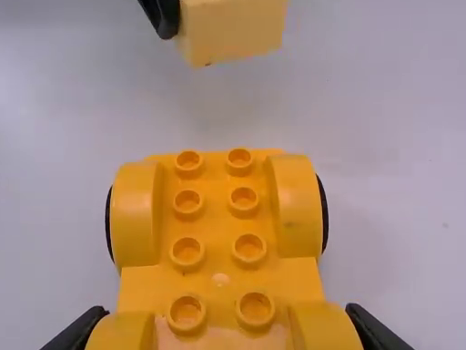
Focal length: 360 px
shift to point the fingers at the paler yellow block seen at (233,11):
0.00m to the right and 0.08m up
the paler yellow block seen at (233,11) approach-axis distance ahead of gripper:
0.05m
